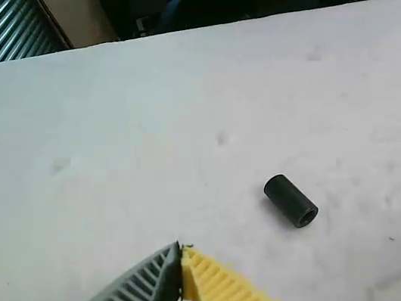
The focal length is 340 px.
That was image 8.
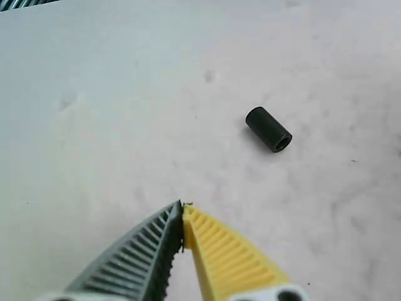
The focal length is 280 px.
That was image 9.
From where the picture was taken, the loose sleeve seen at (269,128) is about 20.3 cm away.
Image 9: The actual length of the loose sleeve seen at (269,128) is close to 3.7 cm.
